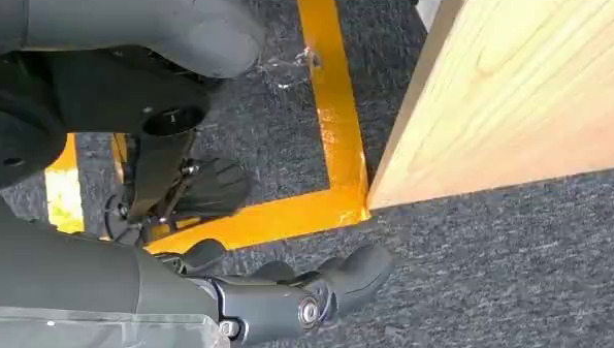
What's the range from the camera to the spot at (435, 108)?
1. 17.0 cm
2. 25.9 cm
2
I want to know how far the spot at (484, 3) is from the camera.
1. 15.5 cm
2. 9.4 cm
1
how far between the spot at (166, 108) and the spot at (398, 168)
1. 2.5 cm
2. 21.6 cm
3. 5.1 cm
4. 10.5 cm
2
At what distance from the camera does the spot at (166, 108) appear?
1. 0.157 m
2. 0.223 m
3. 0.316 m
3
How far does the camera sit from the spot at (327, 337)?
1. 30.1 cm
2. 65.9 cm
2
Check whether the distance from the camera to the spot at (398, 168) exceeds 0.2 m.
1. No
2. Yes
2
